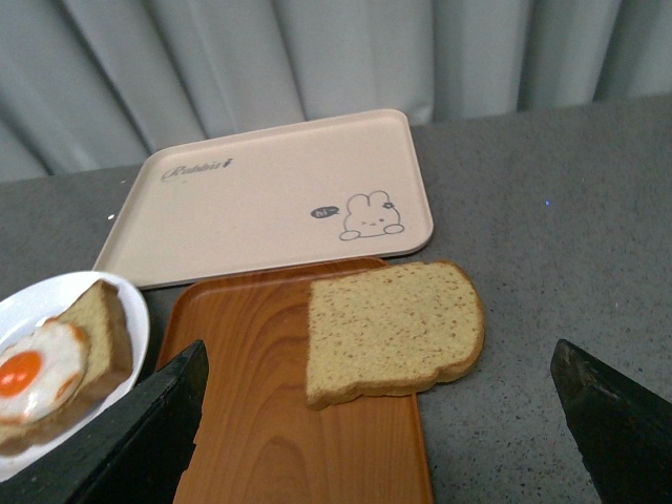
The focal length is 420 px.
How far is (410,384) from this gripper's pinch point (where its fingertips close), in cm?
21.1

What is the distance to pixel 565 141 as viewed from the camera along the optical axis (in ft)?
1.59

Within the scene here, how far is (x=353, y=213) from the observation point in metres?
0.47

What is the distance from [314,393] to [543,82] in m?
0.49

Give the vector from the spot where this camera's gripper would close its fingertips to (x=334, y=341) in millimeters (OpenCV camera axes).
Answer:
(-10, 46, 237)

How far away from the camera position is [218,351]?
0.38 metres

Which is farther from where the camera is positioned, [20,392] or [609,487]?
[20,392]

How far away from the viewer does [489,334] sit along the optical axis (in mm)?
342

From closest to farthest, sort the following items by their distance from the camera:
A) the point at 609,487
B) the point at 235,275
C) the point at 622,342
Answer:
the point at 609,487 < the point at 622,342 < the point at 235,275

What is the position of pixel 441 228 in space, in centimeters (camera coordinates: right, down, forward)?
(10.8, -2.9, 43.1)

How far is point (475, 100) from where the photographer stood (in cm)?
54.9

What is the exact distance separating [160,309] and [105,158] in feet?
1.08

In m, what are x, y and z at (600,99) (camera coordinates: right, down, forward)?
(0.351, -0.210, 0.552)

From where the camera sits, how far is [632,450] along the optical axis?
0.08 metres

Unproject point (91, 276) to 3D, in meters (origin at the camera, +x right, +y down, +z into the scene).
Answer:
(-0.253, 0.021, 0.429)

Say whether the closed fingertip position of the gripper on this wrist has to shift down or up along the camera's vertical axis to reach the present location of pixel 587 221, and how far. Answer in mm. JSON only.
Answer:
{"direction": "up", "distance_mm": 57}

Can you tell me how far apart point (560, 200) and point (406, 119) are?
0.22 metres

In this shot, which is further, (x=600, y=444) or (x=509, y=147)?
(x=509, y=147)

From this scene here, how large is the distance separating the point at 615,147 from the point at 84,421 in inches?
23.33

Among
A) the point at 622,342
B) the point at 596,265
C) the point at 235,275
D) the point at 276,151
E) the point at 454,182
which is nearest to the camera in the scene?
the point at 622,342

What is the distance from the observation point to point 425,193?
470 millimetres

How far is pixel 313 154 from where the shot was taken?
55.3cm

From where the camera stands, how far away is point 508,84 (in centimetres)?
52.0

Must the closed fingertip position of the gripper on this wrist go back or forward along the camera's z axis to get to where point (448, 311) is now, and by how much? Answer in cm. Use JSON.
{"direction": "forward", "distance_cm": 22.1}

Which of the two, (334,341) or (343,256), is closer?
(334,341)

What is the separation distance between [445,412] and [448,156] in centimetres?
31.1

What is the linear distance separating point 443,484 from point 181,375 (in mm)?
253
